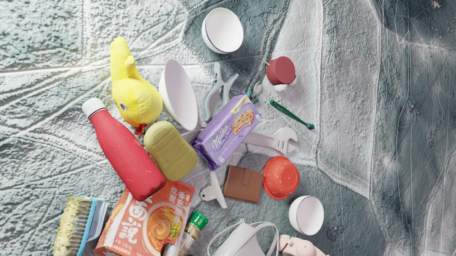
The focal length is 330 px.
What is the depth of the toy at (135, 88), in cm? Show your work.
Edge pixels: (110, 44), (157, 118)
Real size parallel to the image plane ≈ 18.6 cm
Apparent size = √((157 - 110)² + (118 - 44)²) = 88 px
Depth = focal length · real size / apparent size = 330 · 18.6 / 88 = 69.8 cm
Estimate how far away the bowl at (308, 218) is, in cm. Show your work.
Edge pixels: (307, 195), (307, 235)
Real size parallel to the image plane ≈ 12.0 cm
Apparent size = 235 - 195 = 40 px
Depth = focal length · real size / apparent size = 330 · 12.0 / 40 = 99.0 cm
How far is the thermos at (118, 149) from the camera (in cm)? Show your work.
Edge pixels: (89, 99), (154, 193)
Real size parallel to the image plane ≈ 24.0 cm
Apparent size = √((154 - 89)² + (193 - 99)²) = 114 px
Depth = focal length · real size / apparent size = 330 · 24.0 / 114 = 69.5 cm
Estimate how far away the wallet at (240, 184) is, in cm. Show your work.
Edge pixels: (225, 180), (261, 188)
Real size parallel to the image plane ≈ 10.2 cm
Apparent size = √((261 - 225)² + (188 - 180)²) = 37 px
Depth = focal length · real size / apparent size = 330 · 10.2 / 37 = 91.0 cm
